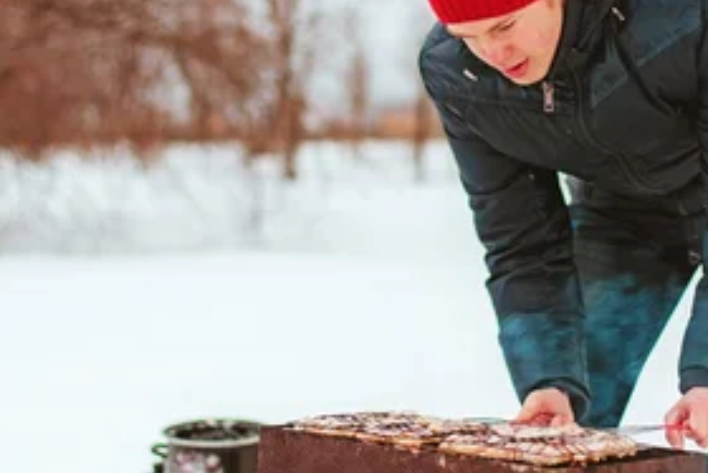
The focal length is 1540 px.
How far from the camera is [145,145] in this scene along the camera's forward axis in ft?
41.4

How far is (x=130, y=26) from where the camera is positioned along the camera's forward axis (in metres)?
11.7

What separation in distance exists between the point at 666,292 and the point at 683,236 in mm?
131

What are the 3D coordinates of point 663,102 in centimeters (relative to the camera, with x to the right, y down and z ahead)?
(58, -25, 290)

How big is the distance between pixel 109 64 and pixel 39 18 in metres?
0.76

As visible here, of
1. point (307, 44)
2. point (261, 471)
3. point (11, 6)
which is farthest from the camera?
point (307, 44)

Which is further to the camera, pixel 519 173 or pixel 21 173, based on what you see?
pixel 21 173

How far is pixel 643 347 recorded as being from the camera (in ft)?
11.0

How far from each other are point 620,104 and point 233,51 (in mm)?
9439

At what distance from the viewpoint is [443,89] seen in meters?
3.04

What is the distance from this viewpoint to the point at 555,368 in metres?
3.10

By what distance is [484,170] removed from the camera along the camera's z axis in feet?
10.5

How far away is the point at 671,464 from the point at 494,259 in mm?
756

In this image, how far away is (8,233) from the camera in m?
12.3

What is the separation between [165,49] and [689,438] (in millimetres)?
9480

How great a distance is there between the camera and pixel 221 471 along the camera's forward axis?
4.72 m

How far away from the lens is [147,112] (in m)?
12.4

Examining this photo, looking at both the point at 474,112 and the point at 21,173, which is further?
the point at 21,173

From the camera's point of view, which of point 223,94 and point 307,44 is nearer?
point 223,94

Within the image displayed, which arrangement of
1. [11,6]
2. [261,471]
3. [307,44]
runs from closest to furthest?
[261,471] < [11,6] < [307,44]

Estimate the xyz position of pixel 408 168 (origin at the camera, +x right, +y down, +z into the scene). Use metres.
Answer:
(0.89, -1.12, 25.37)

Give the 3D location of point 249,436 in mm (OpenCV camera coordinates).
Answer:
(-345, 658, 5087)

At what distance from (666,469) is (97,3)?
938 centimetres
